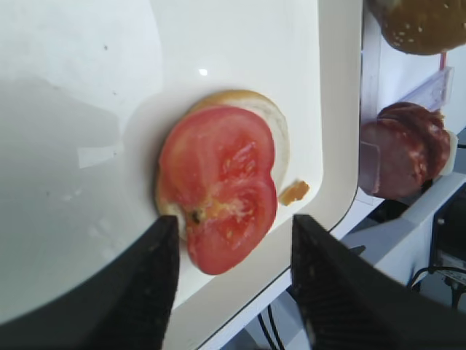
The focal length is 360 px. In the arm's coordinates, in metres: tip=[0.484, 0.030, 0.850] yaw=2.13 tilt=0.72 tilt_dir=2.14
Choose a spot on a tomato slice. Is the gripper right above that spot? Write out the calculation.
Tomato slice: pixel (218, 187)
Where the gripper would land: (151, 187)
Error right in the image ≈ 0.023 m
Error up in the image ≈ 0.000 m
Image right, in the arm's axes = (cos(yaw), sin(yaw)) = (cos(2.13), sin(2.13)) = (-0.531, 0.848)
Image up, in the arm's axes = (-sin(yaw), cos(yaw)) = (-0.848, -0.531)
Move = error right * image right + error up * image up = 0.023 * (-0.531, 0.848) + 0.000 * (-0.848, -0.531) = (-0.012, 0.020) m
Target = tip + move = (0.484, 0.030) + (-0.012, 0.020) = (0.472, 0.050) m
Distance to move = sqrt((-0.012)^2 + 0.020^2) = 0.023 m
Lined up (within 0.02 m)? 0.023 >= 0.02, so no
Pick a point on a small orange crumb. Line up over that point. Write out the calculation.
Small orange crumb: pixel (294, 192)
Where the gripper would land: (151, 187)
Error right in the image ≈ 0.110 m
Error up in the image ≈ -0.041 m
Image right, in the arm's axes = (cos(yaw), sin(yaw)) = (cos(2.13), sin(2.13)) = (-0.531, 0.848)
Image up, in the arm's axes = (-sin(yaw), cos(yaw)) = (-0.848, -0.531)
Move = error right * image right + error up * image up = 0.110 * (-0.531, 0.848) + (-0.041) * (-0.848, -0.531) = (-0.024, 0.115) m
Target = tip + move = (0.484, 0.030) + (-0.024, 0.115) = (0.460, 0.145) m
Distance to move = sqrt((-0.024)^2 + 0.115^2) = 0.117 m
Already lined up (within 0.02 m)? 0.117 >= 0.02, so no
